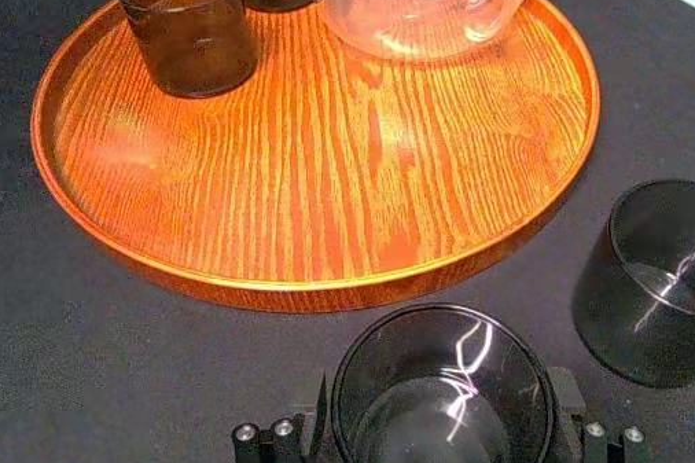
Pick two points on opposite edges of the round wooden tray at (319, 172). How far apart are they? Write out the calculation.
Real span ≈ 28.4 cm
Edge pixels: (36, 158), (591, 149)
Span in pixels = √((591 - 36)² + (158 - 149)²) = 555 px
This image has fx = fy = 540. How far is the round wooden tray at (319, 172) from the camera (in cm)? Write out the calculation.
Depth = focal length · real span / span in pixels = 540 · 28.4 / 555 = 27.6 cm
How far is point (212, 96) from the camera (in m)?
0.327
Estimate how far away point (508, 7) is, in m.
0.312
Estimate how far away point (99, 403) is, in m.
0.212
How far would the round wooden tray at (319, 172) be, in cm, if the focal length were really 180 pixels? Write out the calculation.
Depth = focal length · real span / span in pixels = 180 · 28.4 / 555 = 9.2 cm
